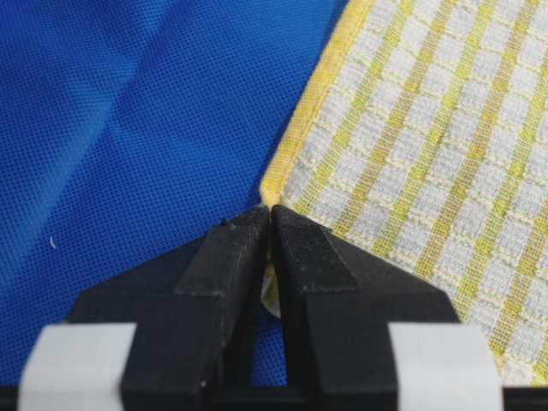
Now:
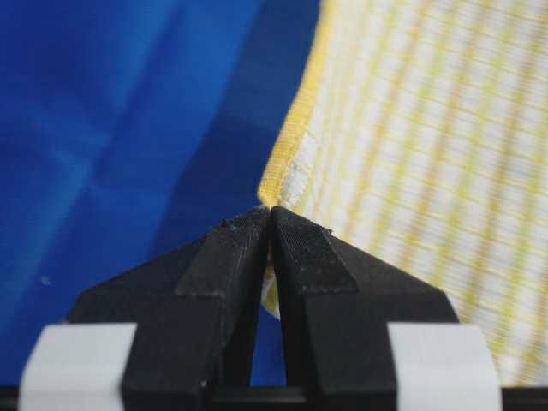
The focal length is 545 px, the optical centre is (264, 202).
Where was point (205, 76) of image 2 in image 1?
out of view
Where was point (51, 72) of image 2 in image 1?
out of view
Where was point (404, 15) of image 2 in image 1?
out of view
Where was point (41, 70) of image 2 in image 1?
out of view
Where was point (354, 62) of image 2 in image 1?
out of view
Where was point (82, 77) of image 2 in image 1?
out of view
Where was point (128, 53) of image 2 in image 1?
out of view
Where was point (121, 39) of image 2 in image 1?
out of view
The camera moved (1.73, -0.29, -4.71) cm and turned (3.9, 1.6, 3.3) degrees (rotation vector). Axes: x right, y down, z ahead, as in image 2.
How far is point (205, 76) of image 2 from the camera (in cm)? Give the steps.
Match in image 1: out of view, so can't triangulate
Estimated depth ≈ 25.3 cm
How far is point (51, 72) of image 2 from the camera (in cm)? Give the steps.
Match in image 1: out of view, so can't triangulate
Estimated depth ≈ 25.7 cm
